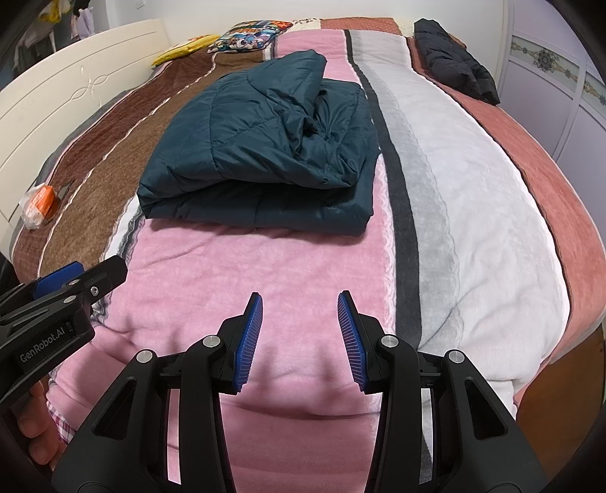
Q1. Tell me which of the surface at (141, 157) and the surface at (245, 208) sits nearer to the lens. Reply in plain English.
A1. The surface at (245, 208) is nearer the lens.

Q2. how far away is the surface at (137, 163) from the camera in this shot
Reply in plain English.
A2. Somewhere near 38.0 centimeters.

Q3. Along the viewing direction, how far away is the surface at (414, 142)? Reply in plain English.
A3. About 35.0 centimeters from the camera.

Q4. In terms of distance from the camera, by what margin does the surface at (438, 153) exceed the surface at (165, 352)? Reply in plain English.
A4. 13.6 centimeters behind.

Q5. Distance from camera to the surface at (249, 245): does it exceed 13 centimeters?
A5. Yes.

